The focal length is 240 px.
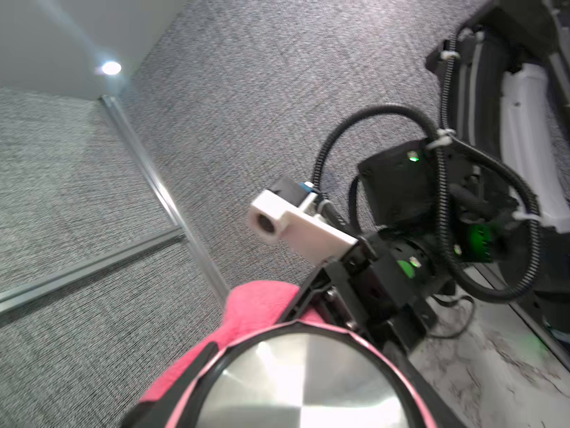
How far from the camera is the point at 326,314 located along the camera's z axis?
0.488 ft

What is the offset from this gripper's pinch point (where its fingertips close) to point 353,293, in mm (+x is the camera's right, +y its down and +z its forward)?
(41, -3, 60)

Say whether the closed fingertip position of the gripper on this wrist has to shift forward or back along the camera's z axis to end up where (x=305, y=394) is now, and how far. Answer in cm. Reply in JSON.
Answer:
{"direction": "back", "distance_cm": 2.8}

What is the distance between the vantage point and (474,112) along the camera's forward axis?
233 millimetres

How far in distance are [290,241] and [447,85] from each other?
228mm

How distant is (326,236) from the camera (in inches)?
7.02

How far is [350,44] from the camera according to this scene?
1.901 feet

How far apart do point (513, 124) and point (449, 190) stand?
0.511 feet

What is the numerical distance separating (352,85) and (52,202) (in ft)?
2.536

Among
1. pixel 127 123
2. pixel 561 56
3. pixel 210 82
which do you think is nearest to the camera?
pixel 561 56

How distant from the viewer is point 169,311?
2.279 ft

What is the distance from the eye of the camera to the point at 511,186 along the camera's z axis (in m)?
0.190

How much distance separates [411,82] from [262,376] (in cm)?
66.6

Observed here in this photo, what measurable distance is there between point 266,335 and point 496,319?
48.6 cm

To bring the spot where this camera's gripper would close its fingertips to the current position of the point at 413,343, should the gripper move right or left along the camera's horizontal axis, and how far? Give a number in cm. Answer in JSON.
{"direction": "right", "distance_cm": 7.0}

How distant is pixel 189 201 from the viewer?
827 millimetres

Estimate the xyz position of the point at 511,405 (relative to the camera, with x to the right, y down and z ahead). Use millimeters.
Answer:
(277, 219, 273)

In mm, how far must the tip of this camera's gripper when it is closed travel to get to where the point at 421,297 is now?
106

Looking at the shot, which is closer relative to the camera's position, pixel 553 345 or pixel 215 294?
pixel 553 345

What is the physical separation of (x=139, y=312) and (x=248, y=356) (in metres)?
0.697

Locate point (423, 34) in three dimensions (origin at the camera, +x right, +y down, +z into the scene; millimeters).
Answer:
(314, -378, 530)

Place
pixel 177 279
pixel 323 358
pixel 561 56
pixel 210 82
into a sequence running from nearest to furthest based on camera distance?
pixel 323 358, pixel 561 56, pixel 210 82, pixel 177 279

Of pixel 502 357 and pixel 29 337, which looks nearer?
pixel 502 357

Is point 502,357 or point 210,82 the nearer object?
point 502,357

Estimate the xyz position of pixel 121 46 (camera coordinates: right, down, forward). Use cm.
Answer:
(-45.4, -43.5, 69.4)

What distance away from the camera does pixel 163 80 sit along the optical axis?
29.87 inches

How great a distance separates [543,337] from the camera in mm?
315
